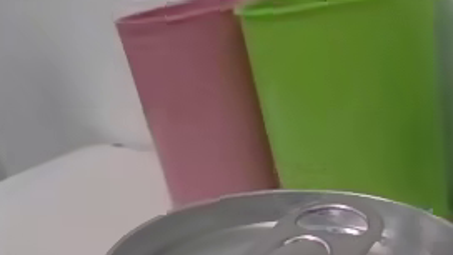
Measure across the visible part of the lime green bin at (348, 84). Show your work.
Physical span ≈ 14.0 cm
Opposite edges: (262, 101), (438, 92)
Apparent span = sqrt((438 - 262)^2 + (101 - 92)^2) = 176 px
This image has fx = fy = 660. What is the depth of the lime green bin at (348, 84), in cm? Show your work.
Distance from the camera = focal length * physical span / apparent span = 660 * 14.0 / 176 = 52.5 cm
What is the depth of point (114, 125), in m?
1.000
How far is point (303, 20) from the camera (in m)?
0.461
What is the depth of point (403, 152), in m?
0.508
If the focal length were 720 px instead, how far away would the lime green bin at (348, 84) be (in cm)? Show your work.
Distance from the camera = focal length * physical span / apparent span = 720 * 14.0 / 176 = 57.3 cm
